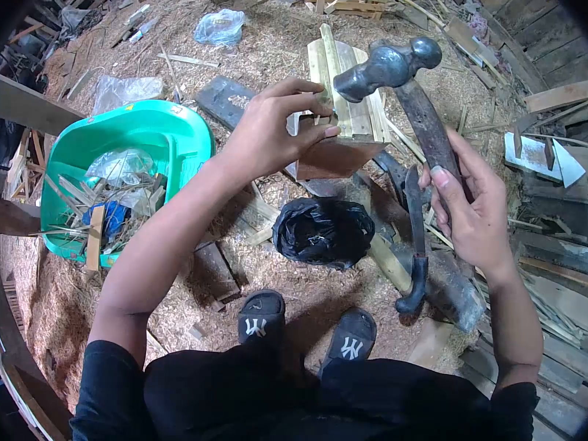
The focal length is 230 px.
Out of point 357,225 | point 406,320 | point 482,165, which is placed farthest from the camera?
point 406,320

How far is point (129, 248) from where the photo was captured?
0.209 meters

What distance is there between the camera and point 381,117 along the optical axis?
0.267 meters

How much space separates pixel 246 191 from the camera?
1.794 feet

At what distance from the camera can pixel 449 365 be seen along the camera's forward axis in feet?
1.618

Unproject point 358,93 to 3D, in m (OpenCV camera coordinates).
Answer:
(0.060, -0.119, 0.180)

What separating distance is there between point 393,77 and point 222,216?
0.494 meters

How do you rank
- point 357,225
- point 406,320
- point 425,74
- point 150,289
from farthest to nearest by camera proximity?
point 425,74 → point 406,320 → point 357,225 → point 150,289

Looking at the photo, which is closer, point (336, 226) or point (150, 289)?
point (150, 289)

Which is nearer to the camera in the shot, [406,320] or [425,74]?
[406,320]

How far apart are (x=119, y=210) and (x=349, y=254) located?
575 mm

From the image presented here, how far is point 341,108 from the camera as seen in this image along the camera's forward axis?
10.47 inches

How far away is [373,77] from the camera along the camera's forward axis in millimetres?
157

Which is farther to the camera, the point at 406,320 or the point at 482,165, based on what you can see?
the point at 406,320

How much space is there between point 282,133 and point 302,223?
314 millimetres

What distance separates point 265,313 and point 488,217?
514 mm

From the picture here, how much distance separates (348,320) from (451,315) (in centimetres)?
30.7

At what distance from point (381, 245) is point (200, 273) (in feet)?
1.530

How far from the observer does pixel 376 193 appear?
496 mm

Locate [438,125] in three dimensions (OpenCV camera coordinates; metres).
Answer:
(0.123, -0.082, 0.152)

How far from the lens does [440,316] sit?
0.511 m

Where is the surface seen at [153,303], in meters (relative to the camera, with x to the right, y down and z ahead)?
(-0.179, 0.104, 0.232)

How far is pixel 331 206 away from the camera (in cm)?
48.7
